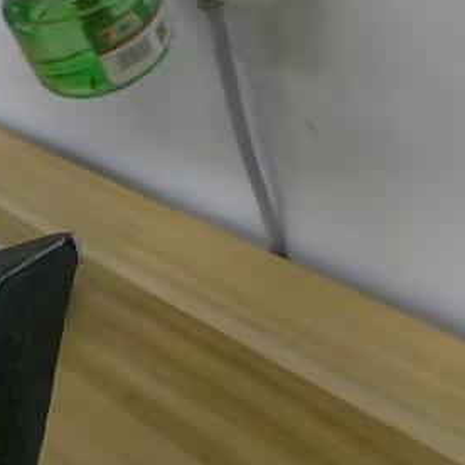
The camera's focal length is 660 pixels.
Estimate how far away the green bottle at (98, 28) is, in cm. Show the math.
Physical size ~ 3.9 cm
Endpoints: (27, 59), (161, 3)
Size in pixels = sqrt((161 - 27)**2 + (59 - 3)**2) = 145 px
Depth = focal length * physical size / size in pixels = 660 * 3.9 / 145 = 17.8 cm
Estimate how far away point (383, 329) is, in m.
0.316
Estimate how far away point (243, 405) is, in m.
0.302
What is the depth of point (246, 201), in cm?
38.6
